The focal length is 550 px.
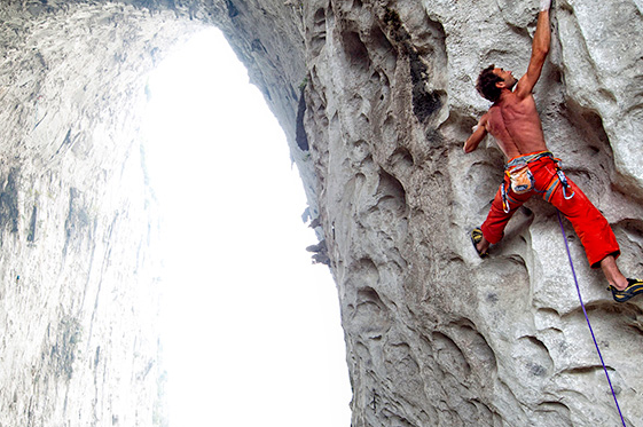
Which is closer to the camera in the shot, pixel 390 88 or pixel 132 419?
pixel 390 88

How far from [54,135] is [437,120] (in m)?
15.6

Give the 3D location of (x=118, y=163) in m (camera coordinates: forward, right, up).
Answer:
(21.62, -8.38, 2.08)

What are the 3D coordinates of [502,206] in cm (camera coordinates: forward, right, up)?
(346, 105, 4)

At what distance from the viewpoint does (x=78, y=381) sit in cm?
1838

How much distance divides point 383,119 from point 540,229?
201 cm

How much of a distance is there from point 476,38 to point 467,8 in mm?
246

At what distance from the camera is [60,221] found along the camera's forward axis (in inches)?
701

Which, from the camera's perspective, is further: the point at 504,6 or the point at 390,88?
the point at 390,88

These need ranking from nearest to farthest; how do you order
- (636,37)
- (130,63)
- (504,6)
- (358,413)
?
1. (636,37)
2. (504,6)
3. (358,413)
4. (130,63)

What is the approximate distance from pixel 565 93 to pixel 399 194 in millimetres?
1897

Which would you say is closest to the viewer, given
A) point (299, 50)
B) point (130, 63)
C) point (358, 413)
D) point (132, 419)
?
point (358, 413)

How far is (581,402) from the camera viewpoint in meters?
3.17

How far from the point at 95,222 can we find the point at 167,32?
25.2 ft

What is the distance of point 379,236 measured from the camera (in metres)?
5.20

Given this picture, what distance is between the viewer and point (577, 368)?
3188 mm

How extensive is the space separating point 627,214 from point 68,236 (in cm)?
1862

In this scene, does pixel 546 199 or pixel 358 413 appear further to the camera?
pixel 358 413

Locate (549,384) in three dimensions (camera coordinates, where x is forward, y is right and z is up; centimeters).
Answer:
(328, 125, -96)

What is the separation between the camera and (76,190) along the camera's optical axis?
1879 cm

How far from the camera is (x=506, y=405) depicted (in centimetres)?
356

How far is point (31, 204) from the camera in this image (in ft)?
53.2

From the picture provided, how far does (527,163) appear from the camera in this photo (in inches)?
128
